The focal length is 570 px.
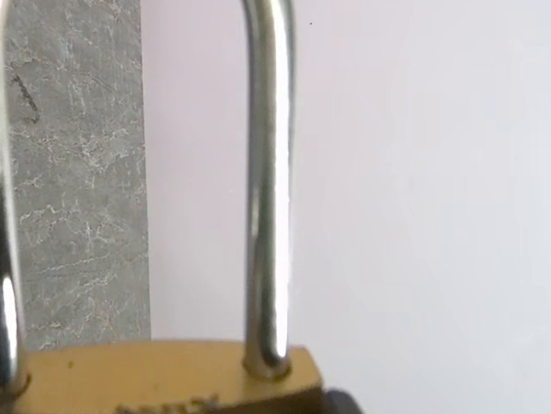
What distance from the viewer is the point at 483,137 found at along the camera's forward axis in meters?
0.636

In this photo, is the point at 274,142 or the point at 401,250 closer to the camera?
the point at 274,142

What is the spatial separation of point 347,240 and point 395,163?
8.9 centimetres

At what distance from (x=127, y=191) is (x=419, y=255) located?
294 millimetres

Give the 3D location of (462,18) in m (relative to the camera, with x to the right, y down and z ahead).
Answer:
(0.185, -0.187, 0.645)

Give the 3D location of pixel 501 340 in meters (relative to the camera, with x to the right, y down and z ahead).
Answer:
(0.192, 0.105, 0.624)

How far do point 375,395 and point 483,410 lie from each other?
9.0 centimetres

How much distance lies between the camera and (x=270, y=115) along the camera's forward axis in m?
0.081

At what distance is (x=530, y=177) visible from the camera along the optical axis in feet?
2.055

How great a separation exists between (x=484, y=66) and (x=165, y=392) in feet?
2.021

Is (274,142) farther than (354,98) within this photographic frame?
No

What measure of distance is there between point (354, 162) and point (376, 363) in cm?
18.5

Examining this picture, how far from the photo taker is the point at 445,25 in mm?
647

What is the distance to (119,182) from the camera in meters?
0.561

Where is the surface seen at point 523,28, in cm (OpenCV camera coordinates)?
(23.5, -17.1, 63.5)

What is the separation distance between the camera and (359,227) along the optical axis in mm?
649

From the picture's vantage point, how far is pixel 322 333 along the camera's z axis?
0.647 m

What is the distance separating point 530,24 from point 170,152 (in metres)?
0.381

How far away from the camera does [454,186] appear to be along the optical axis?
63.7 cm

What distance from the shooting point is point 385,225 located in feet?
2.118
